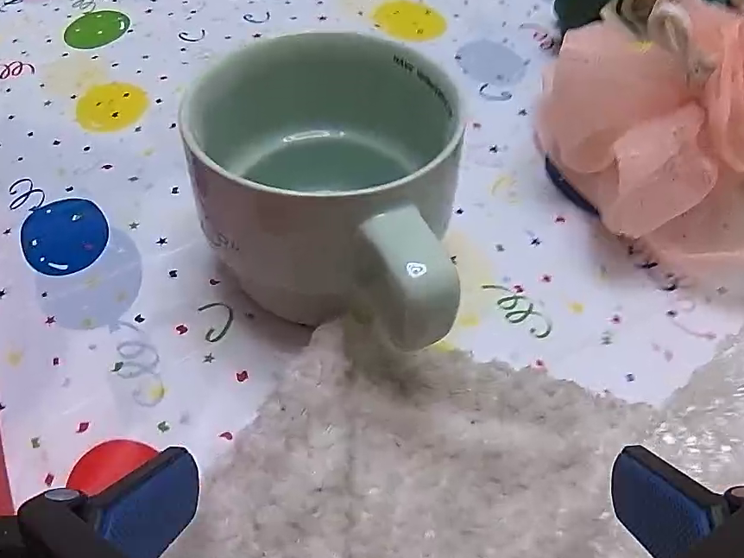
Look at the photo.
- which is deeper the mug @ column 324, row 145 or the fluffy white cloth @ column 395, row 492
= mug
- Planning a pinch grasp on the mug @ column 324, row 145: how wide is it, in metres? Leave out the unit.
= 0.075
